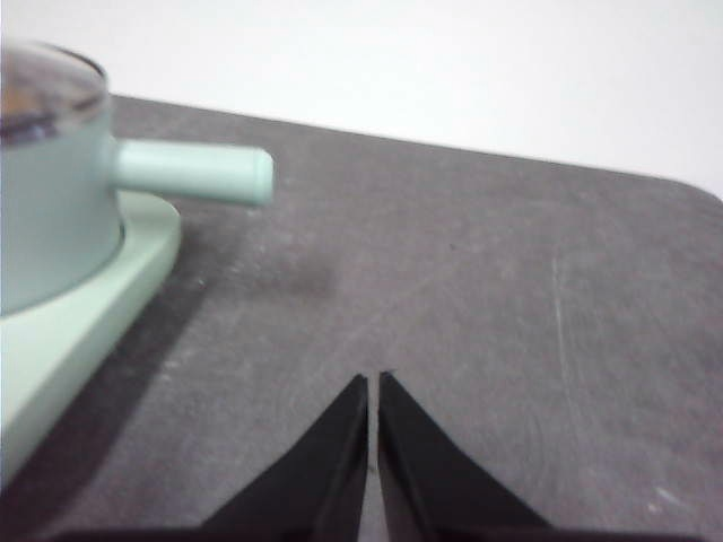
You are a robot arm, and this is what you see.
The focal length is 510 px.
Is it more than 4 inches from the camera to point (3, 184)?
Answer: yes
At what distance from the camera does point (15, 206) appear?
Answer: approximately 21.9 centimeters
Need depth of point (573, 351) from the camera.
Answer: approximately 36.8 centimeters
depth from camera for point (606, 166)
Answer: approximately 72.1 centimeters
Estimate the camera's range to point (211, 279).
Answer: approximately 37.9 centimeters
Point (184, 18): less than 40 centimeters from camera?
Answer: no
